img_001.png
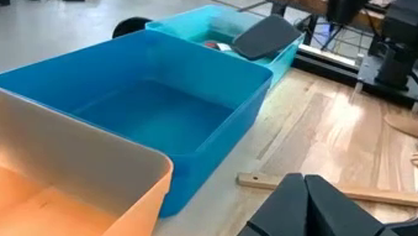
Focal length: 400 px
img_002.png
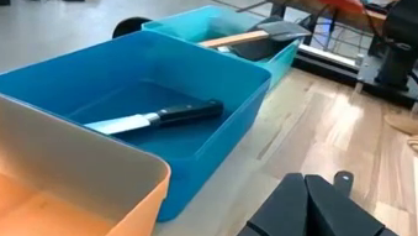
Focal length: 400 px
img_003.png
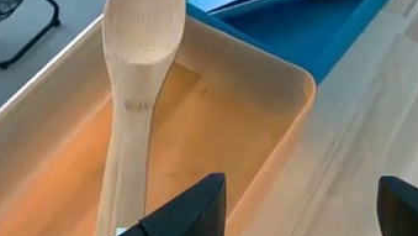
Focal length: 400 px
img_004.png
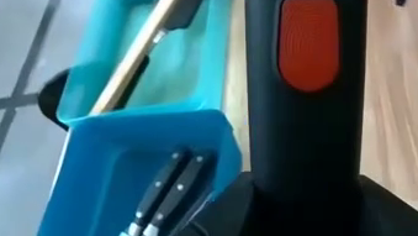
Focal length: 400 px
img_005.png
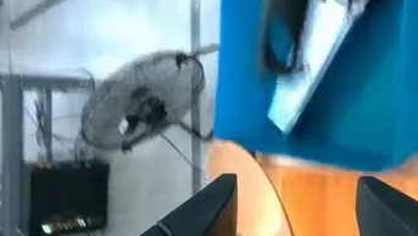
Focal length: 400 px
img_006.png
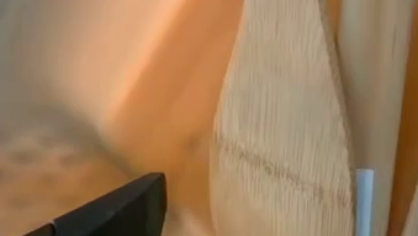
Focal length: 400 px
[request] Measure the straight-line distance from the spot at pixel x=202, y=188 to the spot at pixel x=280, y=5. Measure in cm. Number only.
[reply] 8.3
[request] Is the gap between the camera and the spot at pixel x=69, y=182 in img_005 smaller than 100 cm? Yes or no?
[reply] no
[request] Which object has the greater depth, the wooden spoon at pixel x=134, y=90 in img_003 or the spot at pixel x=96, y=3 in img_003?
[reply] spot at pixel x=96, y=3 in img_003
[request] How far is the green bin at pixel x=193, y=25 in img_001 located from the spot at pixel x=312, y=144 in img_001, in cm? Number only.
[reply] 34.4
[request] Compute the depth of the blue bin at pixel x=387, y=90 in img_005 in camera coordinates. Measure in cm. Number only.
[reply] 30.9
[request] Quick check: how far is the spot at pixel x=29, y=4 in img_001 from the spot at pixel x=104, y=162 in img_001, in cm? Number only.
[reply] 380.6
